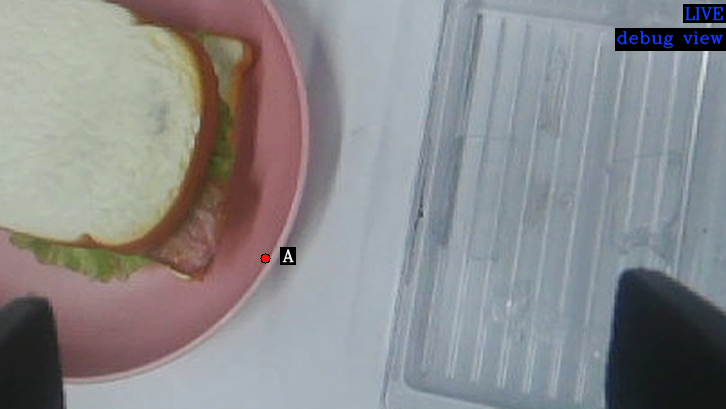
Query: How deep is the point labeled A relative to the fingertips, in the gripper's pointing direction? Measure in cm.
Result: 23.6 cm.
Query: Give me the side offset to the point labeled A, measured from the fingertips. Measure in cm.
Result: Left: 1.7 cm.
